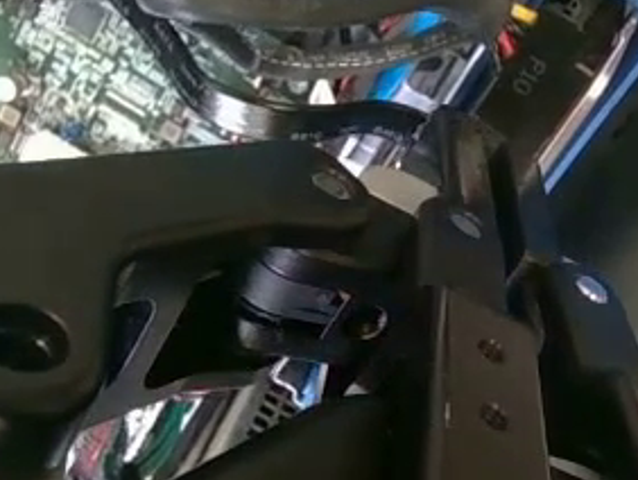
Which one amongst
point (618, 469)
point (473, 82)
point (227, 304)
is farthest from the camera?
point (473, 82)

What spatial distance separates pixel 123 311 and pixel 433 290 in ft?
0.11

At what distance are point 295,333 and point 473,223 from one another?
3.0cm

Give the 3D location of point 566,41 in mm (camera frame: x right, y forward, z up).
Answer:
(47, 166, 38)

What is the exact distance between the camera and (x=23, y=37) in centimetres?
32.0

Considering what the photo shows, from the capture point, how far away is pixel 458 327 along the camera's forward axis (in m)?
0.09

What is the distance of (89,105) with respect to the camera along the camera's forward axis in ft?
1.06

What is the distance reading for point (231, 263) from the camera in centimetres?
10.3

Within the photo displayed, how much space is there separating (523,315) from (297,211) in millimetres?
35

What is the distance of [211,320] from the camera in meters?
0.11

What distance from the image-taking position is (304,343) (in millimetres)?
112

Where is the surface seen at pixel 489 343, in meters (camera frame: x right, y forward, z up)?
(0.018, 0.095, -0.011)

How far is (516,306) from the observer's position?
0.12 meters

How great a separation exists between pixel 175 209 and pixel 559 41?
0.324ft

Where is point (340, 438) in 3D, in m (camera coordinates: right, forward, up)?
(0.002, 0.085, -0.019)

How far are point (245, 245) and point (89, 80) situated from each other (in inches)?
9.32

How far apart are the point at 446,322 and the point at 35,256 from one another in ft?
0.13

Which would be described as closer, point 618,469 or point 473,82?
point 618,469

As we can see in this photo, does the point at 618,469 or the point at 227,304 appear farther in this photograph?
the point at 227,304

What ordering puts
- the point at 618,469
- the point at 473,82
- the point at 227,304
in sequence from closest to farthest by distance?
1. the point at 618,469
2. the point at 227,304
3. the point at 473,82

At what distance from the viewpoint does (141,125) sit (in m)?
0.32

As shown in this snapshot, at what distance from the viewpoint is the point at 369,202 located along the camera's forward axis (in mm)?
115
